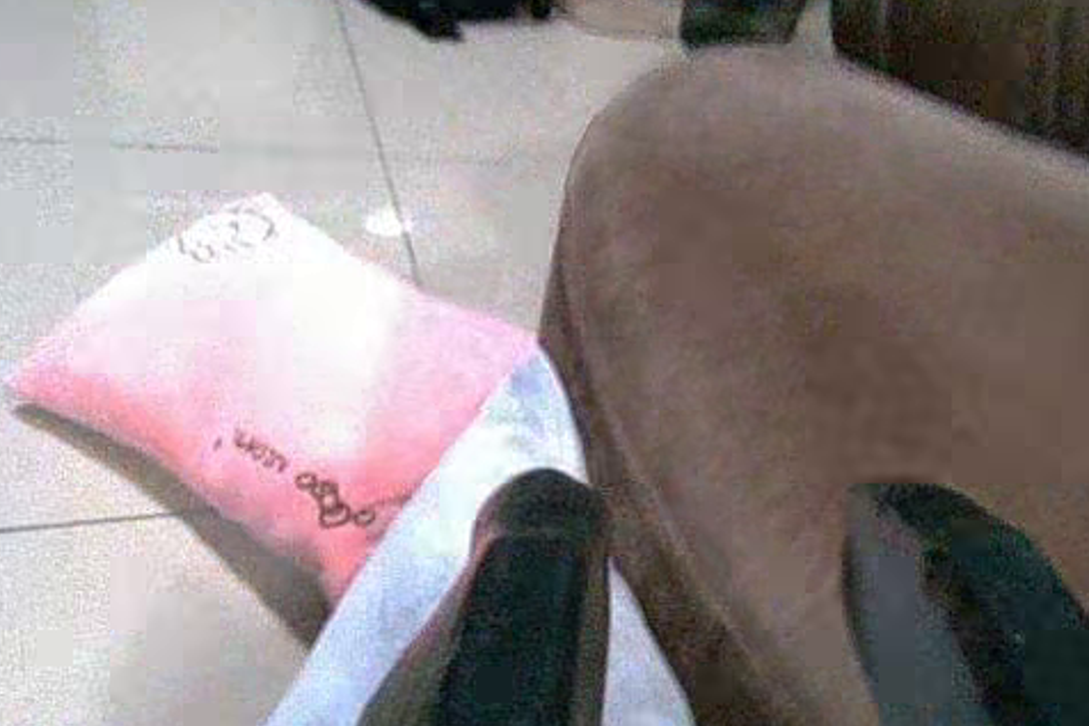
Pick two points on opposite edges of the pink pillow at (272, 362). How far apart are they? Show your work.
Actual size ≈ 20.7 cm
Opposite edges: (192, 489), (342, 253)
Size in pixels = √((342 − 192)² + (489 − 253)²) = 280 px
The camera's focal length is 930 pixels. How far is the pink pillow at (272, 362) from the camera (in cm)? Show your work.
Distance = focal length × actual size ÷ size in pixels = 930 × 20.7 ÷ 280 = 68.8 cm
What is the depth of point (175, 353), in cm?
64.3
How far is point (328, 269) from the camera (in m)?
0.693
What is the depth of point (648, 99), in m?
0.521
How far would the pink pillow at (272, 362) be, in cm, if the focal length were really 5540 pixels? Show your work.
Distance = focal length × actual size ÷ size in pixels = 5540 × 20.7 ÷ 280 = 409.6 cm
